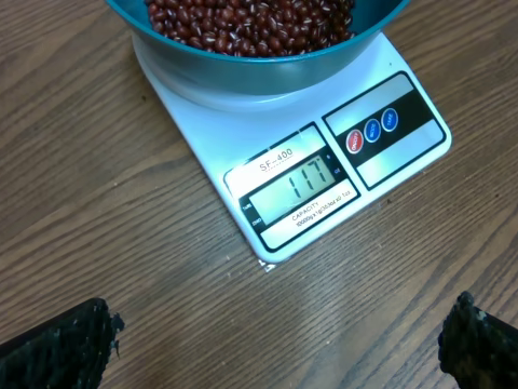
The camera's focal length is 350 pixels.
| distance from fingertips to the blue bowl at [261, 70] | 10.2 cm |
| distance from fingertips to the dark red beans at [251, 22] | 16.4 cm |
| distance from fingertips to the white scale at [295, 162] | 13.5 cm |
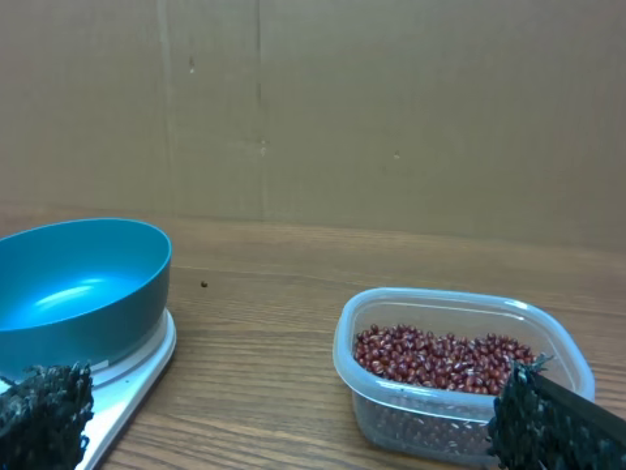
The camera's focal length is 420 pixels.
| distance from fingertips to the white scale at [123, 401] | 26.0 cm |
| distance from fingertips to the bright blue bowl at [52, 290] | 36.6 cm |
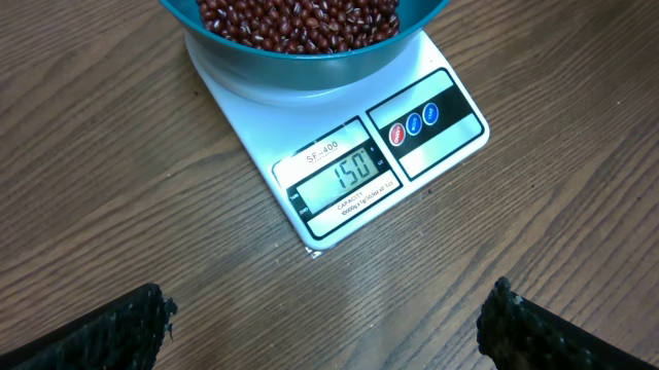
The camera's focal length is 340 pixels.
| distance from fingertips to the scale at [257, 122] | 15.1 cm |
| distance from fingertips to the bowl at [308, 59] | 9.7 cm |
